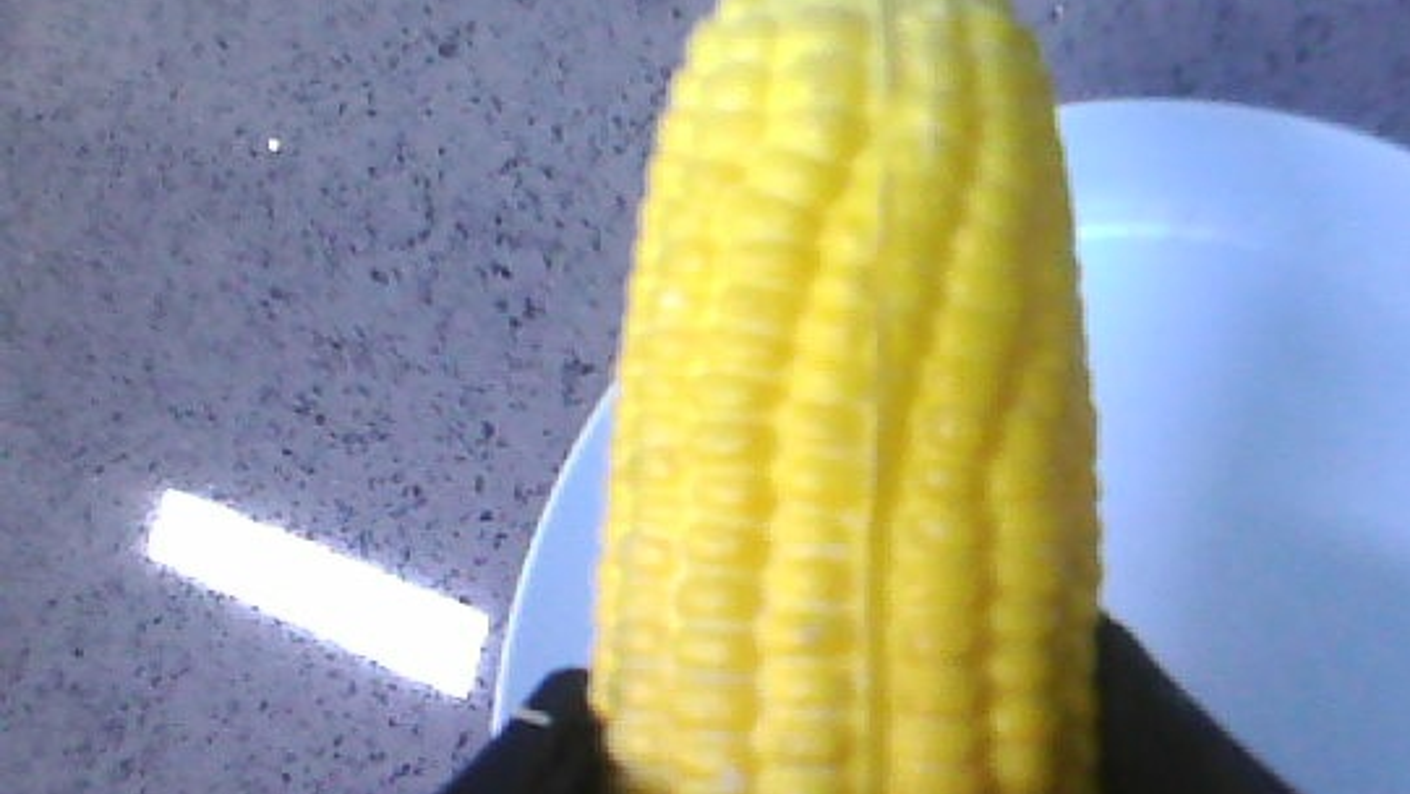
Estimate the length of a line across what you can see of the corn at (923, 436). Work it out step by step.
True span ≈ 3.9 cm
Opposite edges: (615, 442), (1093, 434)
Span in pixels = √((1093 - 615)² + (442 - 434)²) = 478 px
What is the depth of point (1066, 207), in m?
0.110
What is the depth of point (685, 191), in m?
0.105
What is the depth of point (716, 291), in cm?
10.0
